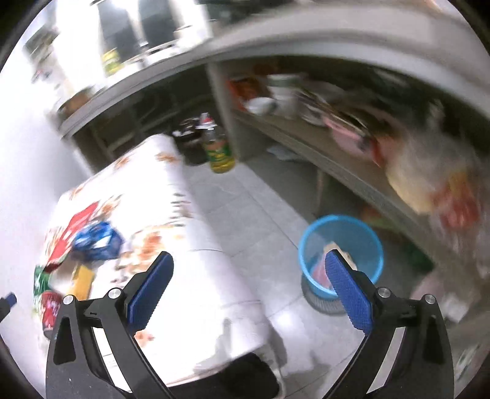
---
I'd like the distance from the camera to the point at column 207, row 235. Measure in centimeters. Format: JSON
{"answer_cm": 28.8}
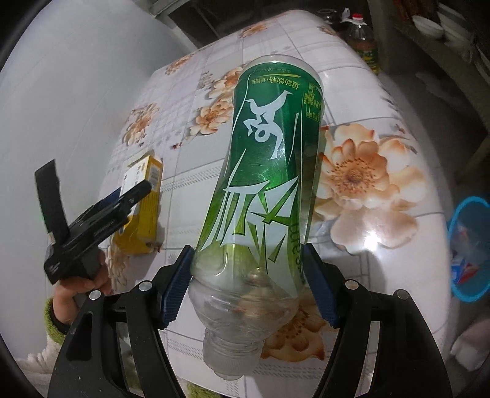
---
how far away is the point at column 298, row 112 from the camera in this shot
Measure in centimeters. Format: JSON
{"answer_cm": 10.7}
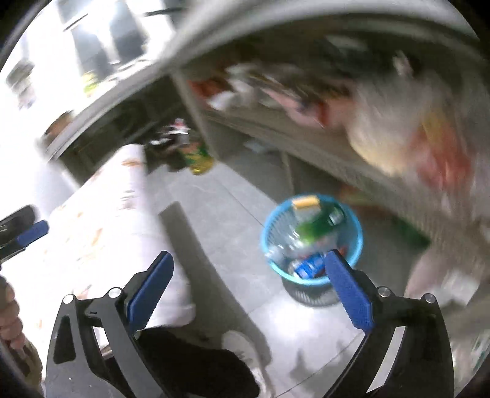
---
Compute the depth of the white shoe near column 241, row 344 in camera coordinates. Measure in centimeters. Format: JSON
{"answer_cm": 42.2}
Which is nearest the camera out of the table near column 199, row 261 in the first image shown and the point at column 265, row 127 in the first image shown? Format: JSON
{"answer": "table near column 199, row 261 in the first image shown"}
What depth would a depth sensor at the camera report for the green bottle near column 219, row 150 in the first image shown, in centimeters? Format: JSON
{"answer_cm": 104.8}
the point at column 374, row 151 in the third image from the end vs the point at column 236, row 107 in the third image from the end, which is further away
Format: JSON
{"answer": "point at column 236, row 107 in the third image from the end"}
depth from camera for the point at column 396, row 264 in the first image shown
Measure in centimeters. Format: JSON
{"answer_cm": 52.6}
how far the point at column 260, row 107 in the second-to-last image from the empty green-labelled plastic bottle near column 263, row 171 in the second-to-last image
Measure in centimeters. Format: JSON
{"answer_cm": 4.3}
